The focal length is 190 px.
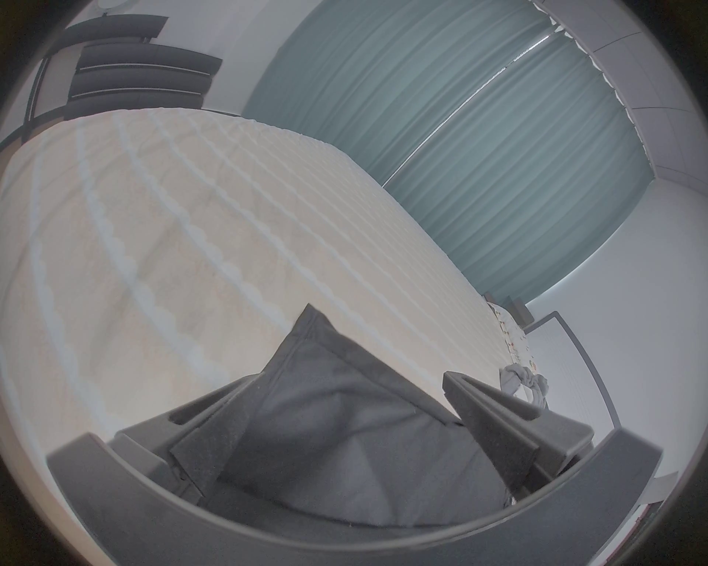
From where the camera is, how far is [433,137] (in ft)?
3.564

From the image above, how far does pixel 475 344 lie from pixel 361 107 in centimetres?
167.2

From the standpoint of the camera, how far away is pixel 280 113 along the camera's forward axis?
1.319m

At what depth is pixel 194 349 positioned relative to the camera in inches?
4.45

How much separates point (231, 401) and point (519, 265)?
1848 millimetres

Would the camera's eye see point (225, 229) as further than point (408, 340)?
No

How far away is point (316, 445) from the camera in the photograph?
0.123 m

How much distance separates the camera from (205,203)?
0.189 m

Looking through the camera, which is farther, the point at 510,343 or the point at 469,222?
the point at 469,222

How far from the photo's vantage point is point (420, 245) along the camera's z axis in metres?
0.771

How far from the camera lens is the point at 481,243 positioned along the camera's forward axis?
4.344ft

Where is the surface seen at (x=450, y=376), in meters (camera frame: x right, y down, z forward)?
(0.050, 0.048, 0.086)

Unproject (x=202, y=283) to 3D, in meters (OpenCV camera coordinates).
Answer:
(-0.136, 0.000, 0.145)

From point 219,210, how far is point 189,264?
94 millimetres

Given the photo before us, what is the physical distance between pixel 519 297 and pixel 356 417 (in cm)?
192.0

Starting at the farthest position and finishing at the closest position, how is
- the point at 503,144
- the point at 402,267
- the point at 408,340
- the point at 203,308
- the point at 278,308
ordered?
the point at 503,144 > the point at 402,267 > the point at 408,340 > the point at 278,308 > the point at 203,308

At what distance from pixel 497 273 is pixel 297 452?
1.796 metres

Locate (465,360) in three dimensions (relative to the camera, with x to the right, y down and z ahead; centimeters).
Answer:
(27.9, 19.2, 41.5)

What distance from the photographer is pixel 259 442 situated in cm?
10.2

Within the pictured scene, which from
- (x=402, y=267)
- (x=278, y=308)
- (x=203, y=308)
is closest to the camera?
(x=203, y=308)

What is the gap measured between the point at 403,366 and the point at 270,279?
0.698 ft

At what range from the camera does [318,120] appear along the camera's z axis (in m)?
1.273
